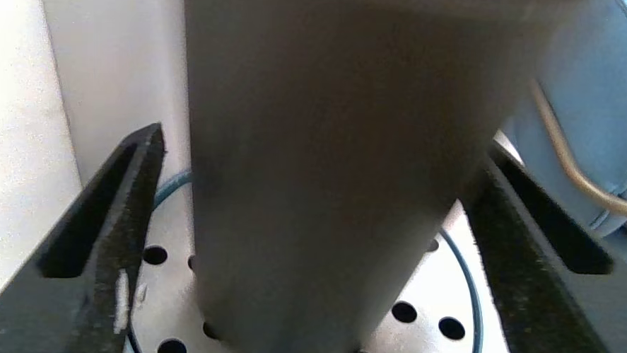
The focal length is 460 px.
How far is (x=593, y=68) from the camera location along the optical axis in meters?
0.62

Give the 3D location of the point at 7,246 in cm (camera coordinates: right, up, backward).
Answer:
(-8.0, -1.9, -11.4)

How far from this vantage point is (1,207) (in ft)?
0.35

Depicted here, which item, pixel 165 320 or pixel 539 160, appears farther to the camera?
pixel 539 160

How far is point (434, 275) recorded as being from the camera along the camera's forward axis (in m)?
0.18

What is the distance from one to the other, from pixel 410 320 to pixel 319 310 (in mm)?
61

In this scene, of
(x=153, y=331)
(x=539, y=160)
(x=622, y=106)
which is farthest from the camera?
(x=539, y=160)

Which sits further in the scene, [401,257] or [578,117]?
[578,117]

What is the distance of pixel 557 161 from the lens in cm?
70.9

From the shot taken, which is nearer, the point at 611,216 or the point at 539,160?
the point at 611,216

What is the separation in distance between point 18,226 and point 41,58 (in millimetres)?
47

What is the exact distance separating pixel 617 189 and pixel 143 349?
2.056 feet

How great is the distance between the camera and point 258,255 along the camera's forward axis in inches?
4.21

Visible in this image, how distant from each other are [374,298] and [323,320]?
0.047ft

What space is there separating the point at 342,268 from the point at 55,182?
0.07 metres

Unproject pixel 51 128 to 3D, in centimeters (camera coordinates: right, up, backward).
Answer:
(-6.1, 1.1, -10.2)

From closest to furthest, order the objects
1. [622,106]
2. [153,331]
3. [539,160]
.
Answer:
[153,331] → [622,106] → [539,160]

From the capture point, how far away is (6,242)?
113mm

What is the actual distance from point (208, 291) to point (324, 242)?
1.96 inches

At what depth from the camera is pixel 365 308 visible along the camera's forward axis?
0.408ft

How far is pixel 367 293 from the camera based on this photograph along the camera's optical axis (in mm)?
118

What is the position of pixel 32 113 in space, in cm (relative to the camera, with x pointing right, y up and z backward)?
(-6.2, 1.4, -9.6)

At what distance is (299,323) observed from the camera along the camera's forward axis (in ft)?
0.40
